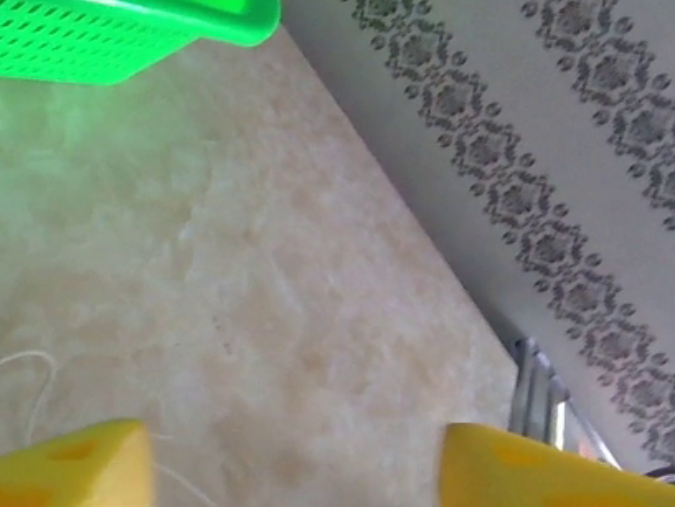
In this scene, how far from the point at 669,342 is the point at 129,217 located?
0.559m

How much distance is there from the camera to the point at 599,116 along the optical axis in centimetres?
60.8

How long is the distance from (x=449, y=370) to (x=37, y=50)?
379mm

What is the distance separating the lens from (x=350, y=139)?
58.7 centimetres

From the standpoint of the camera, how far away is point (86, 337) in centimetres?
26.3

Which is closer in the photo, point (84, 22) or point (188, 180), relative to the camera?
point (84, 22)

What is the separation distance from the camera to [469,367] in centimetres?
55.2

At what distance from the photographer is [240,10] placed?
0.320 m

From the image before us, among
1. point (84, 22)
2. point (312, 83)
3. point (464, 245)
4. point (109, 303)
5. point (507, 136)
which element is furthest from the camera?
point (464, 245)

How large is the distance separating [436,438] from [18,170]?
0.317 m

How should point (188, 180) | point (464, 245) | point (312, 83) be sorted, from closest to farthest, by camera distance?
point (188, 180)
point (312, 83)
point (464, 245)

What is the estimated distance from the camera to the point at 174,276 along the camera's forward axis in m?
0.321

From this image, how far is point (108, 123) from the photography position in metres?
0.334

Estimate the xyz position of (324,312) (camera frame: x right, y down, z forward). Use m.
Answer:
(-0.009, 0.037, 0.415)

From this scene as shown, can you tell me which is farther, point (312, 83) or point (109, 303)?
point (312, 83)

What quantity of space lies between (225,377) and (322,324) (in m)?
0.102

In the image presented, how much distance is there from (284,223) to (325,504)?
0.176 metres

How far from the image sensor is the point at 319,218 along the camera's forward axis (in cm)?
46.9

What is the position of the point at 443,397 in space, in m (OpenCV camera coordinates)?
(0.077, 0.105, 0.491)

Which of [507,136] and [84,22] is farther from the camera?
[507,136]

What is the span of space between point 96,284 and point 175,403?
63 millimetres

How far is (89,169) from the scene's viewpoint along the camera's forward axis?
308mm

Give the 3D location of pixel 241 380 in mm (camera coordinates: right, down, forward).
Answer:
(-48, 63, 326)
